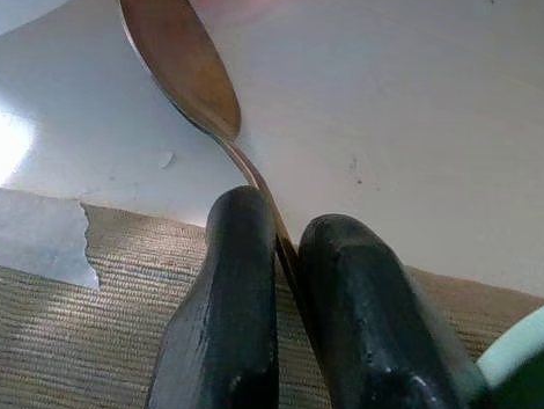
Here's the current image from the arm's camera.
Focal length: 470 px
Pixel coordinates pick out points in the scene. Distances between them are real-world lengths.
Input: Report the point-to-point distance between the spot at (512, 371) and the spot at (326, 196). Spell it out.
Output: Six centimetres.
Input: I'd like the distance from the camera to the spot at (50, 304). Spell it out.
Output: Eleven centimetres.
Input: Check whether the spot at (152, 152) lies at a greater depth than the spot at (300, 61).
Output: No.
